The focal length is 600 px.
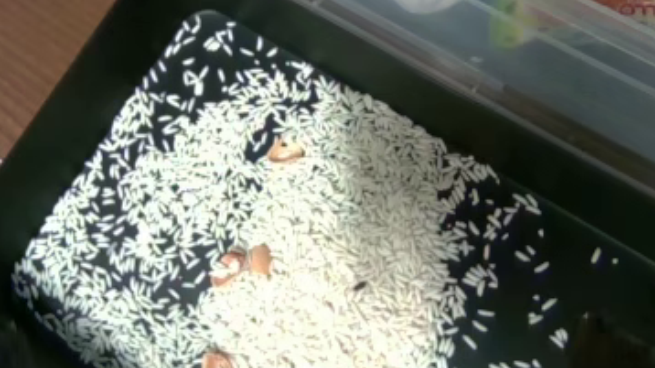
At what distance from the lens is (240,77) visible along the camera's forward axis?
0.276 m

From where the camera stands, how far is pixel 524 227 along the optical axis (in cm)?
25.6

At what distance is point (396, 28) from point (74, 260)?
18.0cm

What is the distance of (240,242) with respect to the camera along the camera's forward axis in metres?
0.264

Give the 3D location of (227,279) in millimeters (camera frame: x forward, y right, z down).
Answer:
(261, -44, 41)

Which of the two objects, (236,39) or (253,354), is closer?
(253,354)

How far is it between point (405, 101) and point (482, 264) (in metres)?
0.075

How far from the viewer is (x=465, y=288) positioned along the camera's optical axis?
0.254m

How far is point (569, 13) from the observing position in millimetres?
173

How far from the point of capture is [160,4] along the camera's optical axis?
0.864 ft

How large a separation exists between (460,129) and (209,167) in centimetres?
11.2

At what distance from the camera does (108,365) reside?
262 millimetres

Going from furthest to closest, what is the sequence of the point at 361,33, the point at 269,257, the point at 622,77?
1. the point at 269,257
2. the point at 361,33
3. the point at 622,77

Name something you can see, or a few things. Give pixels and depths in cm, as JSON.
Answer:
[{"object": "rice", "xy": [326, 246], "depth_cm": 25.9}]

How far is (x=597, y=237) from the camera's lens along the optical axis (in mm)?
253

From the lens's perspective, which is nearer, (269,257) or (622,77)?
(622,77)

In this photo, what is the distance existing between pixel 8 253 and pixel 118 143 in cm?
6.9

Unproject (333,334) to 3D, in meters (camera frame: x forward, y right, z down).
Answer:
(0.253, 0.002, 0.062)
